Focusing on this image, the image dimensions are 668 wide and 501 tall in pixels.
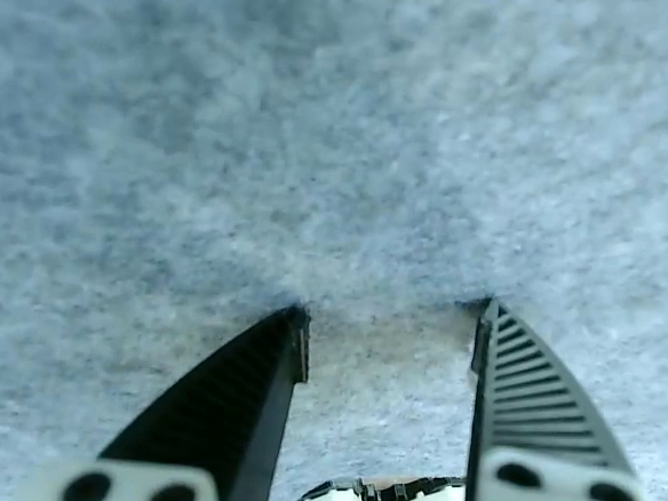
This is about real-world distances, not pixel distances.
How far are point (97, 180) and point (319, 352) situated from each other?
78 millimetres

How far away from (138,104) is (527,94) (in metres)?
0.063

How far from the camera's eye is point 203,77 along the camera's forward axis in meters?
0.078

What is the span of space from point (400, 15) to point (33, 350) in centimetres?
11.7

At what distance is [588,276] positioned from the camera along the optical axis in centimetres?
12.8

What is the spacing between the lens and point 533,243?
116 mm

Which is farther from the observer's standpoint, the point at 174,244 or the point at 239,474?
the point at 174,244

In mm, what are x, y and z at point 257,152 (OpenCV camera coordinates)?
(-13, -17, 90)

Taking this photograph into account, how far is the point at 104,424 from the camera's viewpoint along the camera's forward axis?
166mm

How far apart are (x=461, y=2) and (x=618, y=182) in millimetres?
53

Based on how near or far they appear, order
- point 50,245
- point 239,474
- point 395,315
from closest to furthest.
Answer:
point 239,474 < point 50,245 < point 395,315

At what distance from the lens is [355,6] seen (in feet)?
0.238

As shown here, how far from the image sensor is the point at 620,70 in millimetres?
84

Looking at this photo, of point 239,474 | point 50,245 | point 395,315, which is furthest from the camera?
point 395,315

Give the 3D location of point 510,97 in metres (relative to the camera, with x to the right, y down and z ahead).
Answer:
(0.030, -0.026, 0.086)

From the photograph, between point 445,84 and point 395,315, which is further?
point 395,315

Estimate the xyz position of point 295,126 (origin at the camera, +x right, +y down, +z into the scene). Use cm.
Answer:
(-0.6, -2.1, 8.7)

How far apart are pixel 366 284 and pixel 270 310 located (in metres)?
0.025

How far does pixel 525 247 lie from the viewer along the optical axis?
0.384 feet

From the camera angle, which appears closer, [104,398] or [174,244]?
[174,244]

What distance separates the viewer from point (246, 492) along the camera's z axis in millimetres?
86

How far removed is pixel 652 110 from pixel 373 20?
0.054 meters

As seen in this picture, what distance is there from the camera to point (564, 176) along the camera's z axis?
10.1 centimetres
